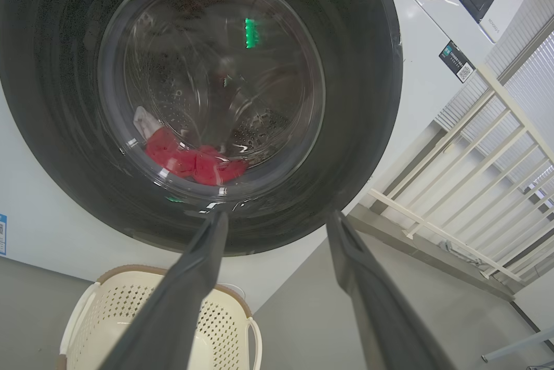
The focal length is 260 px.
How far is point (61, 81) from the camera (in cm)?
27.6
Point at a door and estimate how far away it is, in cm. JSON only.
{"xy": [358, 125], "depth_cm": 33.0}
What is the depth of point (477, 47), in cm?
33.5
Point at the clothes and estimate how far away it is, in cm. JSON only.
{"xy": [186, 162], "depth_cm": 41.3}
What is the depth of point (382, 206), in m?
1.693
